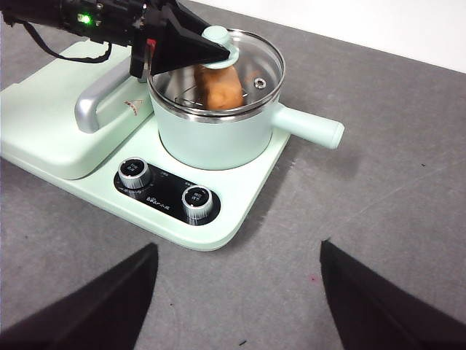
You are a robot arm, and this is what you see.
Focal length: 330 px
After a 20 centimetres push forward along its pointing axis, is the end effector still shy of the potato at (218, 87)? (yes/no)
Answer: yes
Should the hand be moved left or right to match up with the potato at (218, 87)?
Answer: left
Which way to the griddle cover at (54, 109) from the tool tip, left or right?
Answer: left
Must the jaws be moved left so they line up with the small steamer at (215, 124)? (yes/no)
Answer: yes
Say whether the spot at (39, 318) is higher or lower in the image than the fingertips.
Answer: lower
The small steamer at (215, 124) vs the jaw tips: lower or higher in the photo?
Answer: higher
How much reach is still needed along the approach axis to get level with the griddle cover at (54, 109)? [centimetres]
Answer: roughly 30.6 centimetres
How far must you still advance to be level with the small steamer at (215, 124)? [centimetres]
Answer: roughly 23.4 centimetres
